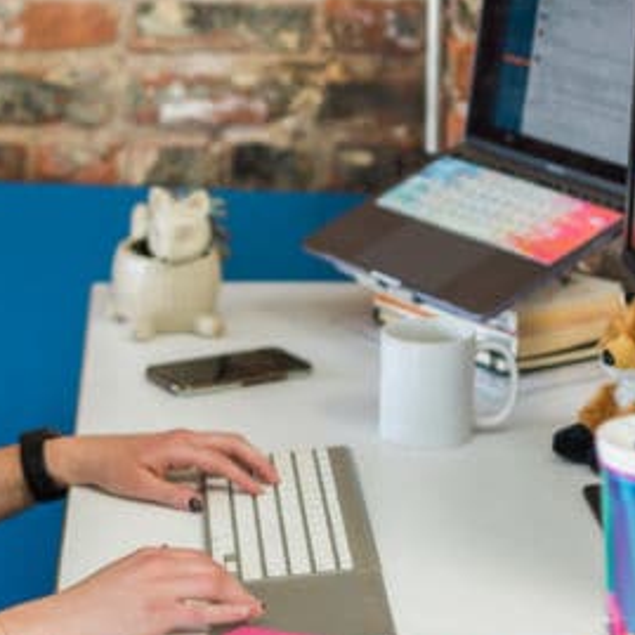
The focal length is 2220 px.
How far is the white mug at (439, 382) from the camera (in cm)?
190.1
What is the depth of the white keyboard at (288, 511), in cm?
172.0
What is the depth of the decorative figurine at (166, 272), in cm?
221.7
